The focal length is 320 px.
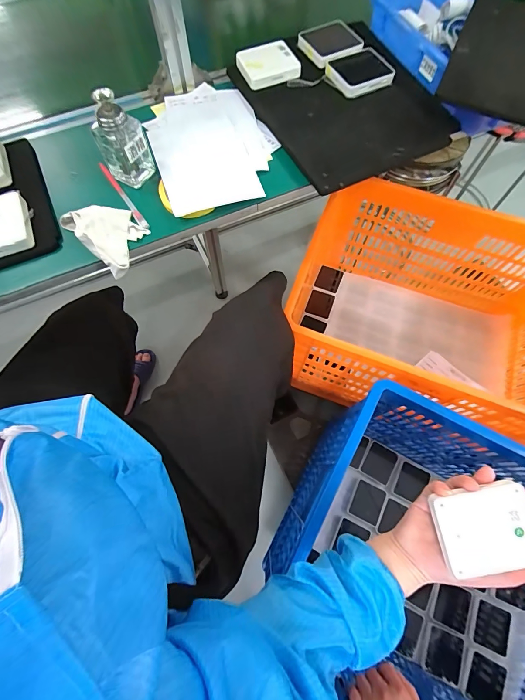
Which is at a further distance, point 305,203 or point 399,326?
point 305,203

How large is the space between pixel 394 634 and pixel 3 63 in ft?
3.940

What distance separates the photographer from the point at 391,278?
105.9cm

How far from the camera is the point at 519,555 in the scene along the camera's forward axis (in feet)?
1.101

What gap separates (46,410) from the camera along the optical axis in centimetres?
41.1

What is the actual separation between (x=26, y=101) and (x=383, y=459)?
1.510 m

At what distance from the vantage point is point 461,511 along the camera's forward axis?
0.349 m

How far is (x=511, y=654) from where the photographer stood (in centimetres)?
78.6

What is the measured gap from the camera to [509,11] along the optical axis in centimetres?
56.2

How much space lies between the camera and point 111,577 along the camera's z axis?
0.195 meters

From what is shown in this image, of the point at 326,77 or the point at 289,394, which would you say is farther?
the point at 289,394

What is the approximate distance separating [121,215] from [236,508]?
0.469 metres

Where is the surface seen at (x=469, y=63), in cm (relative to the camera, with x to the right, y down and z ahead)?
(32.3, -44.7, 50.1)

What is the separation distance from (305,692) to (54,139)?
81.1 centimetres

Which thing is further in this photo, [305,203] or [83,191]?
[305,203]

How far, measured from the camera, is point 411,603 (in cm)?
83.0

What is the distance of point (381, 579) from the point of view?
34.9 cm

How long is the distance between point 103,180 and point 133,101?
17.9 cm

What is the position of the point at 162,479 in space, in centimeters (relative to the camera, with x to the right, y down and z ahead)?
(-12.3, 15.9, 39.4)

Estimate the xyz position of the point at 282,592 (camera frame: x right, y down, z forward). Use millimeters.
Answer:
(22, 267, 352)

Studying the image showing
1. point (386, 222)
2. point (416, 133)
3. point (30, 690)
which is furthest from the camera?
point (386, 222)

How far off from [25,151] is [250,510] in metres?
0.710

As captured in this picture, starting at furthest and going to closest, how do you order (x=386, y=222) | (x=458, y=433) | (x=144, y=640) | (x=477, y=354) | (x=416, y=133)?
(x=477, y=354)
(x=386, y=222)
(x=458, y=433)
(x=416, y=133)
(x=144, y=640)
